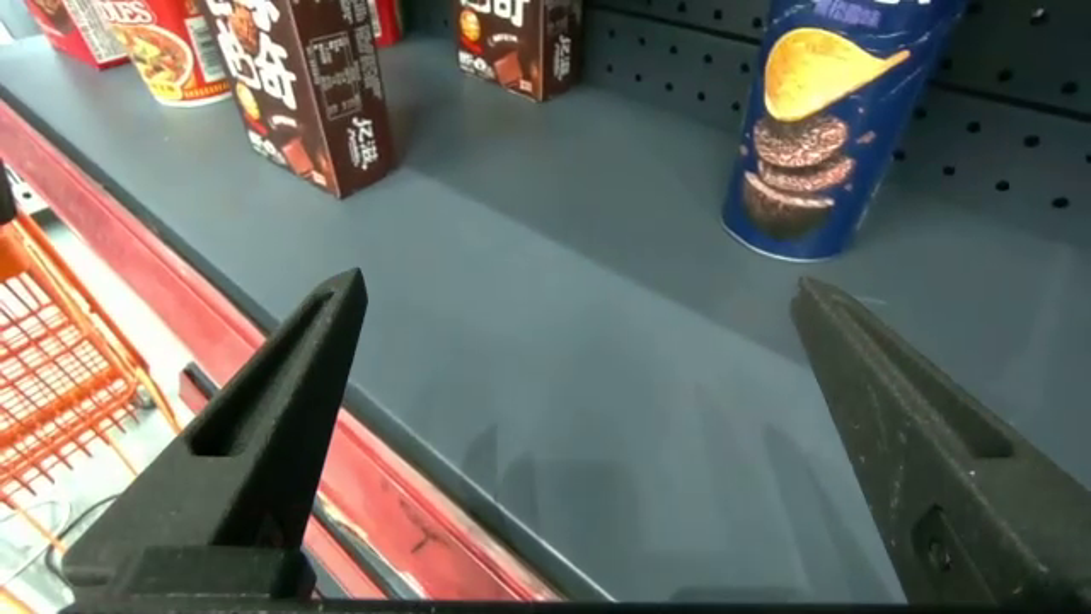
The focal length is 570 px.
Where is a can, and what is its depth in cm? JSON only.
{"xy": [849, 50], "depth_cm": 23.4}
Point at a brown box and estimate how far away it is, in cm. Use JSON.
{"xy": [520, 34], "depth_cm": 40.0}
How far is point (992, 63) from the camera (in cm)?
29.1
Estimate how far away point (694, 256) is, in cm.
29.8
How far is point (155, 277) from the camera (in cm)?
31.0
